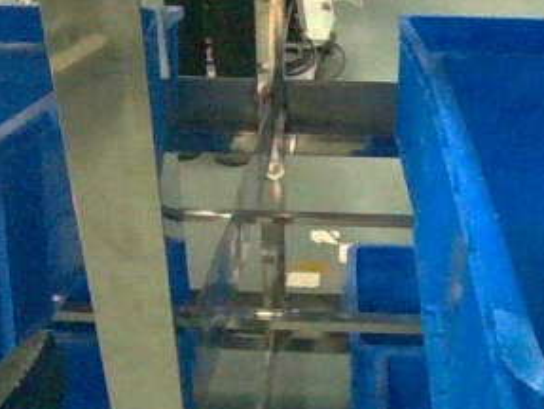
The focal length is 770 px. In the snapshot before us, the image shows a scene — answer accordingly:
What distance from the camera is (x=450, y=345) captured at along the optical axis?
1.354ft

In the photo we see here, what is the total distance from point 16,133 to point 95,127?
19.6 centimetres

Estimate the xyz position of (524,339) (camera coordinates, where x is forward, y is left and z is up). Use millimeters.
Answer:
(269, -90, -48)

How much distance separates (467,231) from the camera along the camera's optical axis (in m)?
0.357

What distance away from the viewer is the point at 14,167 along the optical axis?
0.478 m

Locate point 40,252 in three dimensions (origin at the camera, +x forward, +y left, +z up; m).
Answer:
(0.535, 0.157, -0.032)

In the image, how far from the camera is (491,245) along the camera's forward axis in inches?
13.16

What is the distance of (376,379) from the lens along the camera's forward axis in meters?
0.925

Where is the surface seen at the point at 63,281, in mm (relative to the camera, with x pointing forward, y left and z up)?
(583, 153, -56)

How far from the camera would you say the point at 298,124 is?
3.669 ft

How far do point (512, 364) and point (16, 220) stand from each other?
33.7 centimetres

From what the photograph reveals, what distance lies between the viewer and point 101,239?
12.96 inches

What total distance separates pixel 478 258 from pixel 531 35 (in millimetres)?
737

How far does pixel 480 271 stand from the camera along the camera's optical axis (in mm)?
320

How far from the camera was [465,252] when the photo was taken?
14.15 inches
